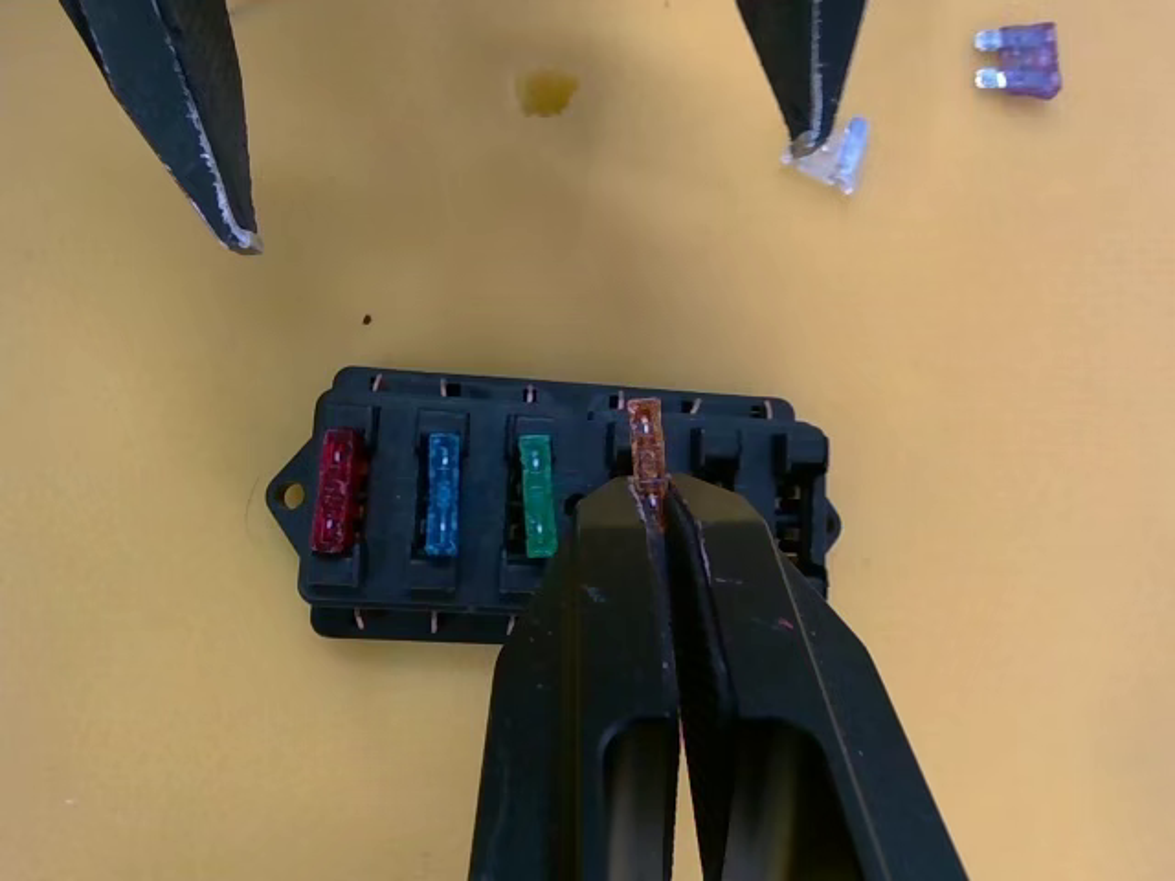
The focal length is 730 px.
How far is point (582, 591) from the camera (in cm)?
6.8
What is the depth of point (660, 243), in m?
0.158
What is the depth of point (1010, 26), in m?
0.173
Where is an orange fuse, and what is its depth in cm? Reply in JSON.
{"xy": [643, 435], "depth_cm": 11.3}
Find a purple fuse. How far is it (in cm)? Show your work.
Location: (1023, 57)
Edges: (987, 63), (1059, 60)
Apparent size = √((1059 - 987)² + (63 - 60)²) = 72 px
True size ≈ 1.6 cm
Depth = focal length · true size / apparent size = 730 · 1.6 / 72 = 16.2 cm
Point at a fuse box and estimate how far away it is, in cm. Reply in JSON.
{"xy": [489, 500], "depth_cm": 12.3}
